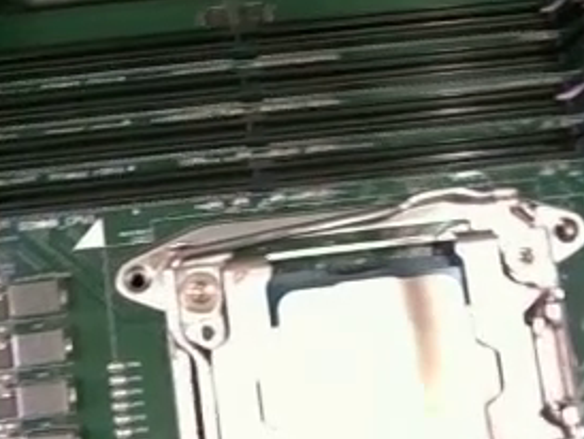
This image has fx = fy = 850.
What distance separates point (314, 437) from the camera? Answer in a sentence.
In camera coordinates, point (314, 437) has a depth of 170 millimetres.
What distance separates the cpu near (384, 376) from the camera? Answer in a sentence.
In camera coordinates, the cpu near (384, 376) has a depth of 173 millimetres.
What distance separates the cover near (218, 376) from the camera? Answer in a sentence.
In camera coordinates, the cover near (218, 376) has a depth of 172 millimetres.
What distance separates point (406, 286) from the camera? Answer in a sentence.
In camera coordinates, point (406, 286) has a depth of 178 millimetres.
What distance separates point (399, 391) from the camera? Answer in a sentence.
In camera coordinates, point (399, 391) has a depth of 173 millimetres.
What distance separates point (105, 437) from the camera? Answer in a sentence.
In camera coordinates, point (105, 437) has a depth of 171 millimetres.
